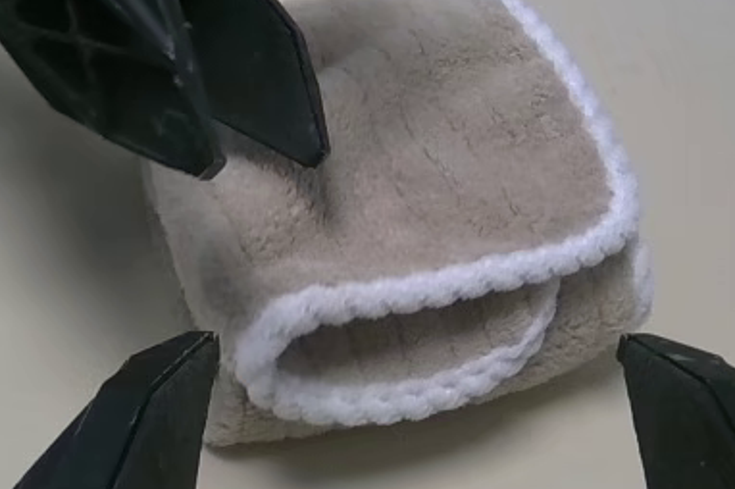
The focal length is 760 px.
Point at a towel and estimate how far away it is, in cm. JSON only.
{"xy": [310, 270], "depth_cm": 16.9}
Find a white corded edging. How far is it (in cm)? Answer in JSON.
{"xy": [304, 399], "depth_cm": 16.8}
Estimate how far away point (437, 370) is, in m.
0.18
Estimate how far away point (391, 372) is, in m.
0.18
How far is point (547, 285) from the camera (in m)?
0.19
